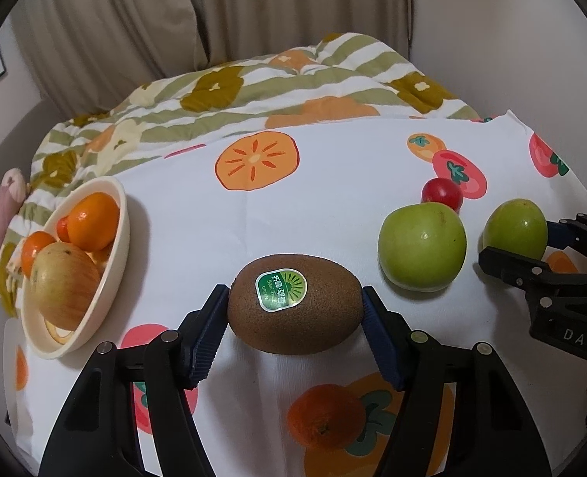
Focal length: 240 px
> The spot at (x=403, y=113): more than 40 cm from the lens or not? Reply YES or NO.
YES
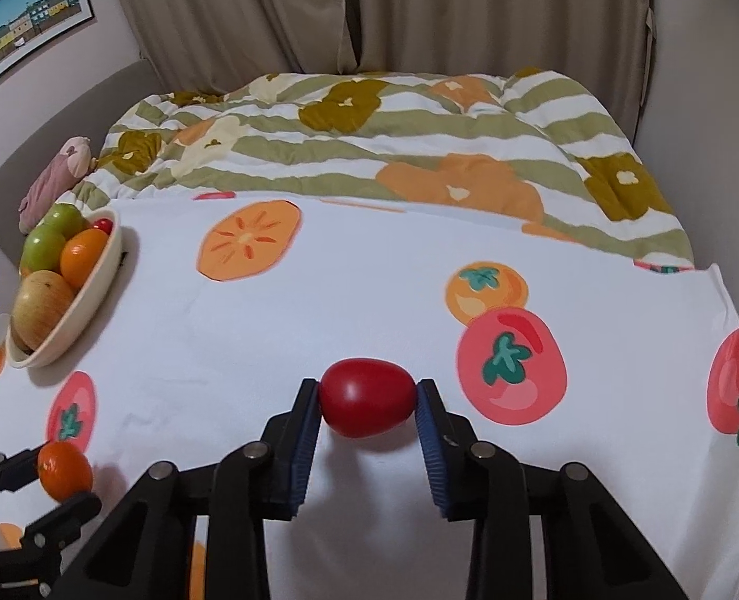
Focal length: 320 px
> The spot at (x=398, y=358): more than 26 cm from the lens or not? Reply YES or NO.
NO
